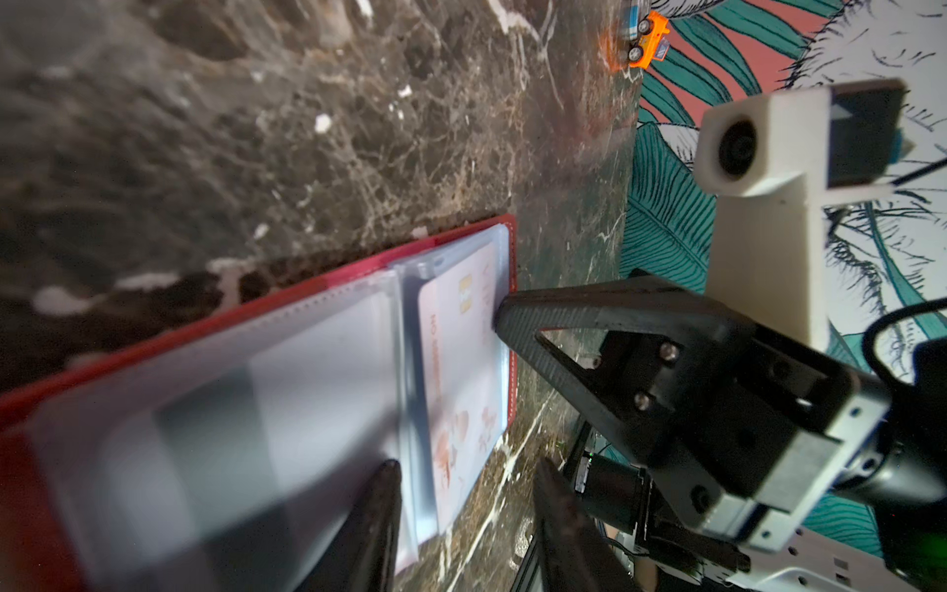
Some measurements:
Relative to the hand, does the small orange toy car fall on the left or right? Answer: right
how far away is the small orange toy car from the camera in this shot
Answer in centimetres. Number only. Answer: 34
